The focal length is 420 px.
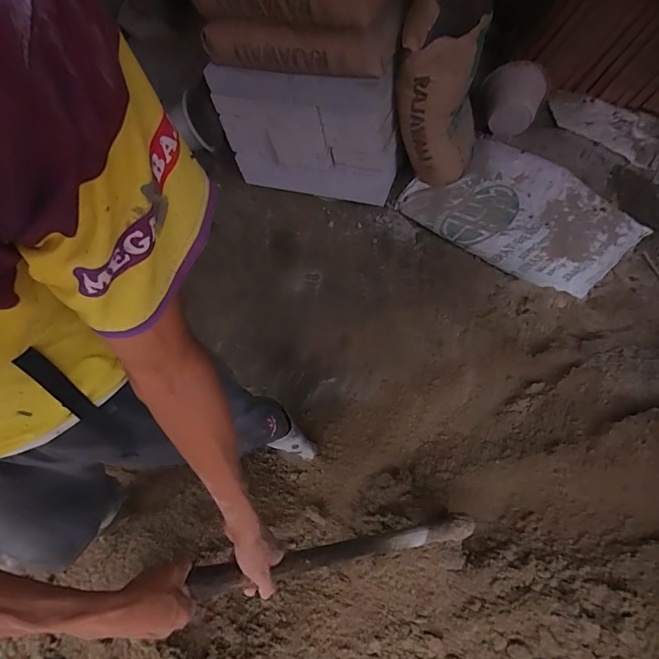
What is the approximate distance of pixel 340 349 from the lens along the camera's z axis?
141.4 centimetres

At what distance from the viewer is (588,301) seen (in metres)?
1.489

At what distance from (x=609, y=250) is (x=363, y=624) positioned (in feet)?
4.475

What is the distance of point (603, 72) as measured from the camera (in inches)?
70.63

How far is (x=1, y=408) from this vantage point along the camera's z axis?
0.455 m

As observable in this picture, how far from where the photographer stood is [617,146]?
66.69 inches

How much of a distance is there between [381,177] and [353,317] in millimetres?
512

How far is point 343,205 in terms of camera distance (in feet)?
5.411

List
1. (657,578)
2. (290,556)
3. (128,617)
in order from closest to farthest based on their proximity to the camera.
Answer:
1. (128,617)
2. (290,556)
3. (657,578)

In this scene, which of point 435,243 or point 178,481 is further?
point 435,243

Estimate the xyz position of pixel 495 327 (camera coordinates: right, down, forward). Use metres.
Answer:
(0.559, -0.003, 1.434)

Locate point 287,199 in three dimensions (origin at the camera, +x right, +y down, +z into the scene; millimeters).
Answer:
(-165, -497, 1638)

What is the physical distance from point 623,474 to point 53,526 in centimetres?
129.2

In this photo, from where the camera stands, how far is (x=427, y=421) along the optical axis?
127.6 cm

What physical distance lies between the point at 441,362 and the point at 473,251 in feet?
1.456

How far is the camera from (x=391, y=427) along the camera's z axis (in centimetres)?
127.3

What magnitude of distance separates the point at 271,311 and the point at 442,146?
0.803 m

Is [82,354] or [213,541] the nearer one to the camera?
[82,354]

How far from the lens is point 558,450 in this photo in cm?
117.3

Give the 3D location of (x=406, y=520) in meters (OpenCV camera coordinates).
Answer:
(0.193, 0.481, 1.034)

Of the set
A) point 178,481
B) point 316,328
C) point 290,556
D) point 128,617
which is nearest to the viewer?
point 128,617

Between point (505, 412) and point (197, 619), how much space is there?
98.2 centimetres
